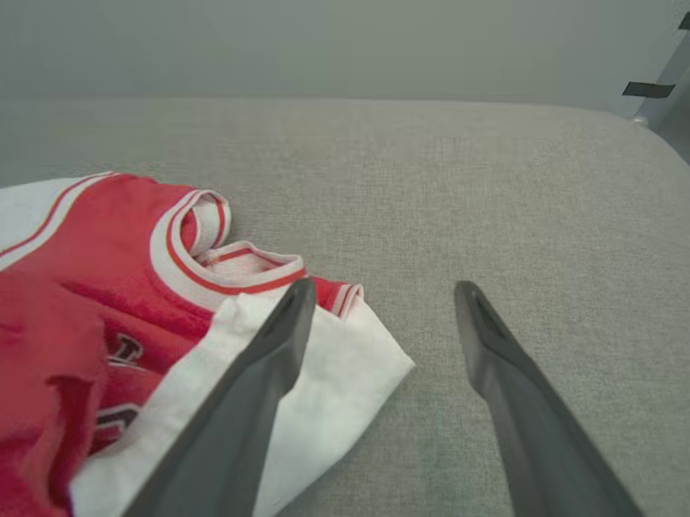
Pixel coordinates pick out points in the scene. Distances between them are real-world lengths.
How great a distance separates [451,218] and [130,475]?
203 millimetres

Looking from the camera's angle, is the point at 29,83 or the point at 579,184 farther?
the point at 29,83

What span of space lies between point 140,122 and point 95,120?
45 mm

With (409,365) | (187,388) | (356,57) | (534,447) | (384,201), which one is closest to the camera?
(534,447)

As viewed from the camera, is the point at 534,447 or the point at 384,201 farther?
the point at 384,201

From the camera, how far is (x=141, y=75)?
1.814 feet

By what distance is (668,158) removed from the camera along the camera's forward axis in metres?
0.28

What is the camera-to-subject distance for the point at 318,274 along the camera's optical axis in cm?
20.6

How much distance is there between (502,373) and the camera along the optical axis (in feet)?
0.24

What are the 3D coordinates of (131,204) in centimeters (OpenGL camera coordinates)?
(-12.7, 3.2, -21.6)

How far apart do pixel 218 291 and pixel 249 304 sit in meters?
0.03

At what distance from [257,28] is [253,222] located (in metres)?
0.37

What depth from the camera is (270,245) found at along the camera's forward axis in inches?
8.66

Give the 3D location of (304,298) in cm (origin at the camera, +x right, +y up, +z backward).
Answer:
(-1.1, -1.1, -9.7)

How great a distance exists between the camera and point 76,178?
0.24 meters

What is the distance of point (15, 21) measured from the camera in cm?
50.7

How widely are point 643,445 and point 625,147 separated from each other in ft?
0.81

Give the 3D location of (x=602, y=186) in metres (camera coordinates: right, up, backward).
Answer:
(0.193, 0.054, -0.246)

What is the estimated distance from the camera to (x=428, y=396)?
16.6cm

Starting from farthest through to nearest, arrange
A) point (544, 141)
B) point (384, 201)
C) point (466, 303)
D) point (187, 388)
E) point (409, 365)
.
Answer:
1. point (544, 141)
2. point (384, 201)
3. point (409, 365)
4. point (187, 388)
5. point (466, 303)

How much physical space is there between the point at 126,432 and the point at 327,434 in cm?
7.0

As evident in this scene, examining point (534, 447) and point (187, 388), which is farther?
point (187, 388)

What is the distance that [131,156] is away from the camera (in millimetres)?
280
